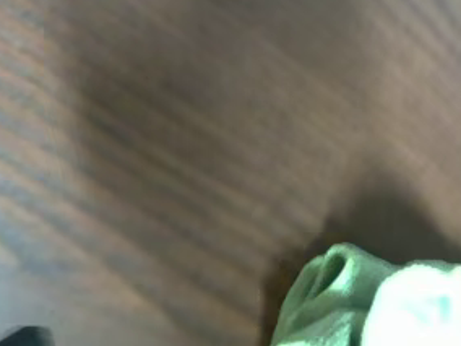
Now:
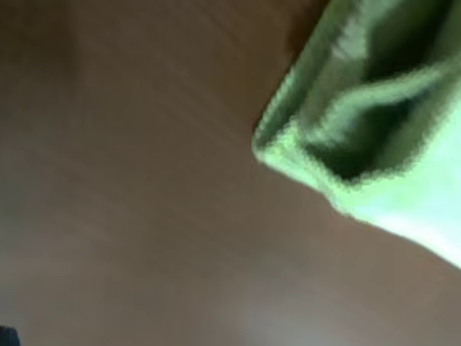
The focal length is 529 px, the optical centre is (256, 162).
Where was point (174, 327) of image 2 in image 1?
out of view
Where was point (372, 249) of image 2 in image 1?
out of view
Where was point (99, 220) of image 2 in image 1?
out of view
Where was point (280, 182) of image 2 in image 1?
out of view
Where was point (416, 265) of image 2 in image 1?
out of view
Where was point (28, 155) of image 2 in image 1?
out of view
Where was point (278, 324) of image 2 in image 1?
out of view
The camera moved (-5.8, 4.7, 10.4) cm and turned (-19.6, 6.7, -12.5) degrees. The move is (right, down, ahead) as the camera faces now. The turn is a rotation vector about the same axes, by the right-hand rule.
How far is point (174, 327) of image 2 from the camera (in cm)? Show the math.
Match in image 1: out of view, so can't triangulate
Estimated depth ≈ 19.7 cm
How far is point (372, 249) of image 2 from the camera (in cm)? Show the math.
Match in image 1: out of view, so can't triangulate
Estimated depth ≈ 23.8 cm
